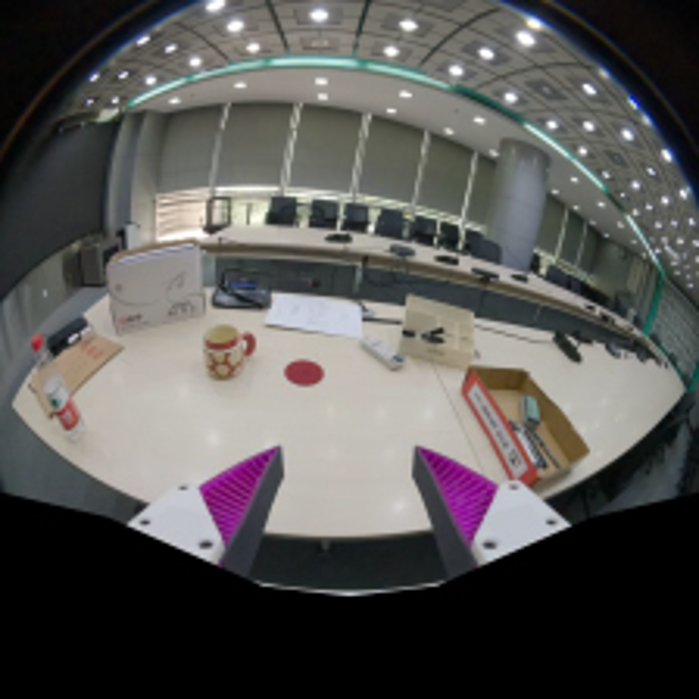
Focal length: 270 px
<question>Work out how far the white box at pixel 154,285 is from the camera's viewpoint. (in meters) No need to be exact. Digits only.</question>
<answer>0.6</answer>
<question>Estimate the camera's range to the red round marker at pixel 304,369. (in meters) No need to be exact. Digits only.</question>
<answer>0.6</answer>
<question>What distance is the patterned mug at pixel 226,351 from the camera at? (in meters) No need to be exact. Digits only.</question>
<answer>0.5</answer>
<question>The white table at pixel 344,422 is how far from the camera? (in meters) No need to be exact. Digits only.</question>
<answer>0.5</answer>
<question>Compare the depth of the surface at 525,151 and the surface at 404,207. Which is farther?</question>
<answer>surface at 404,207</answer>
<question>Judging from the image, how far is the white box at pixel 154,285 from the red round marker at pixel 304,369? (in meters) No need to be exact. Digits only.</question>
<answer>0.5</answer>
